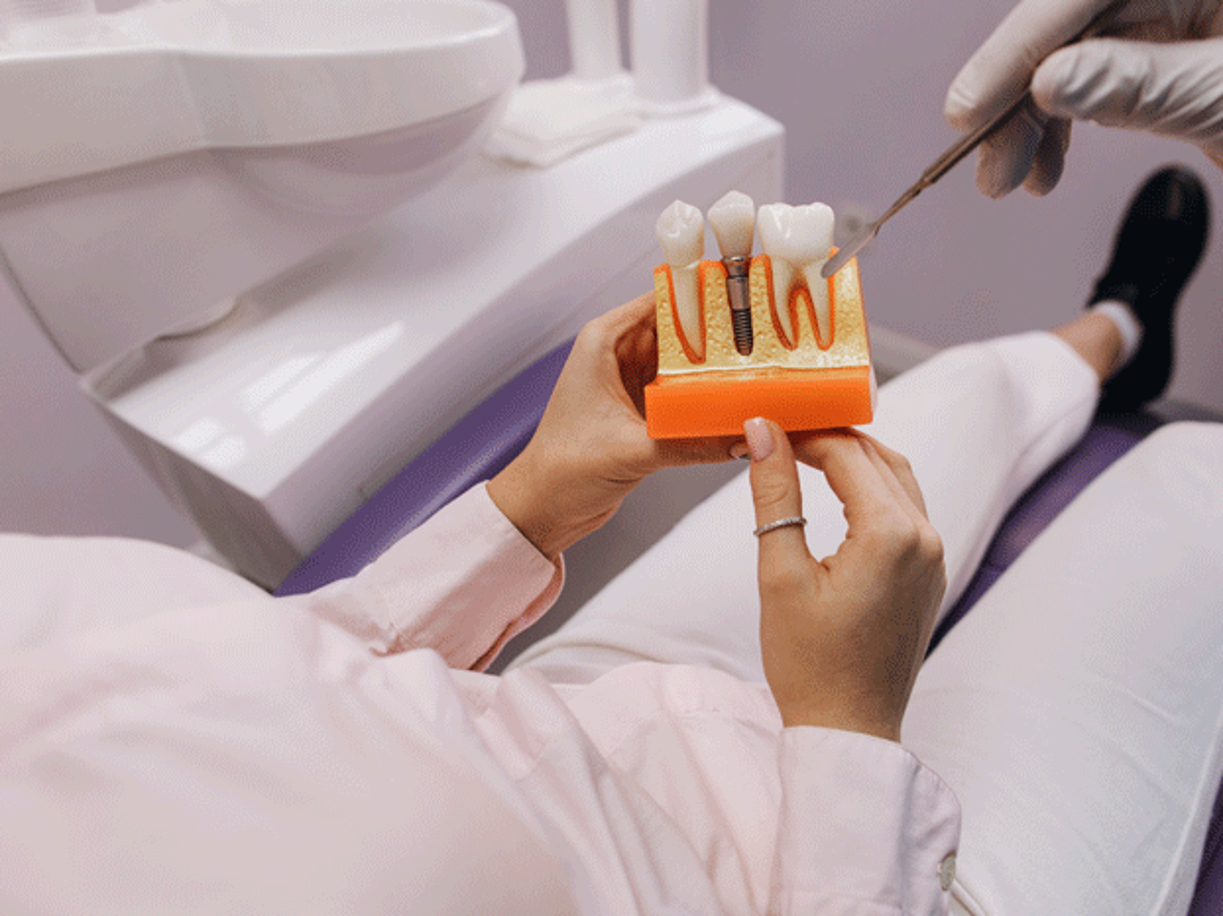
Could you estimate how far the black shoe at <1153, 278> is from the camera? ~0.844 m
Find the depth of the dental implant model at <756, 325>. ~0.396 m
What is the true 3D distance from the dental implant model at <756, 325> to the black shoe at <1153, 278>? ~0.557 m
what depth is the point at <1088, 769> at ~0.408 m
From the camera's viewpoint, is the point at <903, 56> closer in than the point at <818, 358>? no
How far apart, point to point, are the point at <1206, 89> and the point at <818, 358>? ~0.173 m
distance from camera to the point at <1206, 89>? ~0.378 m
